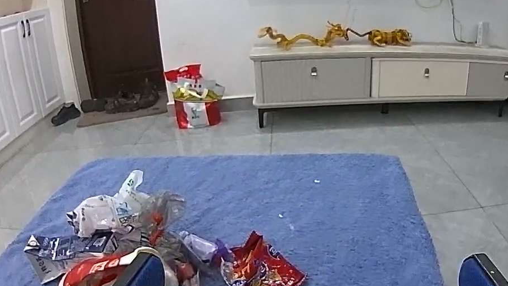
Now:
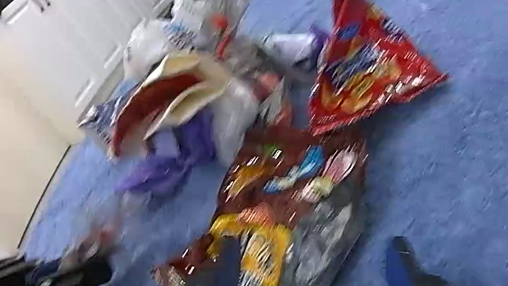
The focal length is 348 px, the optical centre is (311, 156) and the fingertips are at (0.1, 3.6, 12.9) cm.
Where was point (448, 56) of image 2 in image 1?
[303, 270]
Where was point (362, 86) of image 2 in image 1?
out of view
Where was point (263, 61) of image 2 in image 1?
[183, 255]
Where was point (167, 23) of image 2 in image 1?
[115, 202]
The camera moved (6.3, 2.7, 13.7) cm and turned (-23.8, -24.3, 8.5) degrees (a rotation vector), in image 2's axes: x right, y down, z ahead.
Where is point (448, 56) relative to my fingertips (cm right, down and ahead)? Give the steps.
Same point in image 1: (303, 270)
Lens distortion: too large to triangulate
Depth ≈ 20.8 cm
Right of the camera ≈ 9.0 cm
Down from the camera ≈ -6.5 cm
Offset = (right, down, depth) − fingertips = (9.0, -6.5, 20.8) − (0.1, 3.6, 12.9) = (8.9, -10.1, 7.9) cm
Between the fingers? no
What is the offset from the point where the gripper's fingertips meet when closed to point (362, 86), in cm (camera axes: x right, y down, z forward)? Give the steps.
Same point in image 1: out of view, so can't triangulate
Depth ≈ 20.1 cm
Right of the camera = (x − centre x) × depth ÷ focal length = (362 − 311) × 20.1 ÷ 348 = 2.9 cm
Down from the camera = (y − centre y) × depth ÷ focal length = (86 − 156) × 20.1 ÷ 348 = -4.0 cm
Offset = (right, down, depth) − fingertips = (2.9, -4.0, 20.1) − (0.1, 3.6, 12.9) = (2.8, -7.6, 7.2) cm
Between the fingers? no
